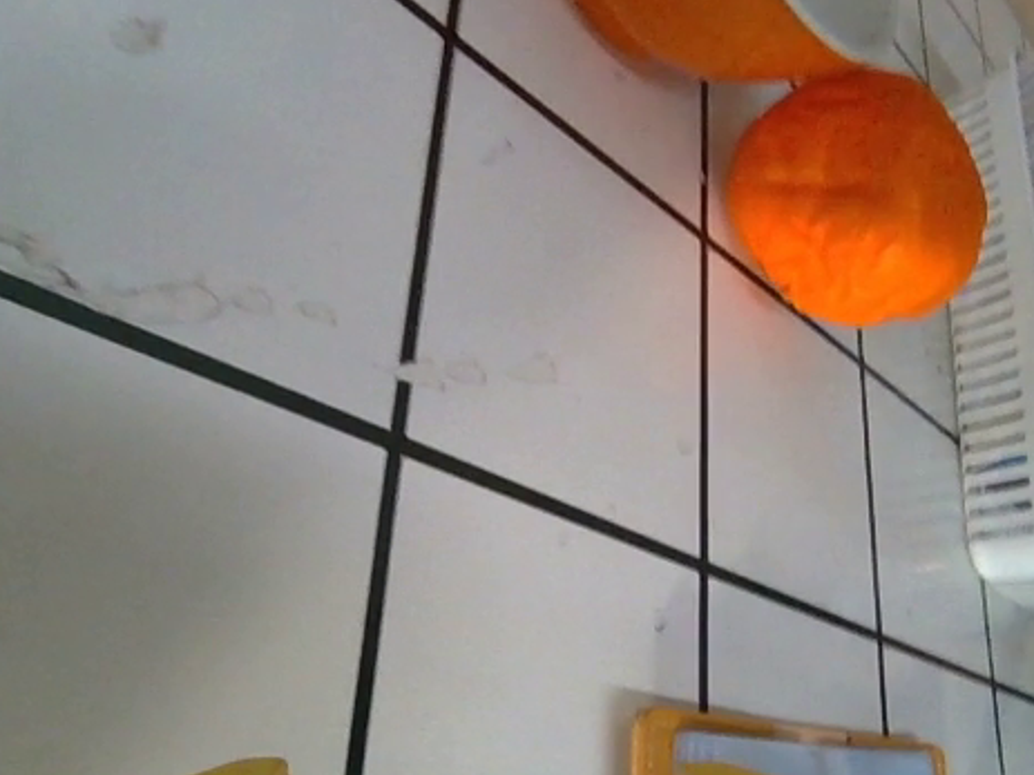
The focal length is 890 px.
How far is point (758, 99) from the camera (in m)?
0.30
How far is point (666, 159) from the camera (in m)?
0.25
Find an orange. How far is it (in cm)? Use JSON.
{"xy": [856, 193], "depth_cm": 23.3}
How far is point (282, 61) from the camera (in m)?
0.17
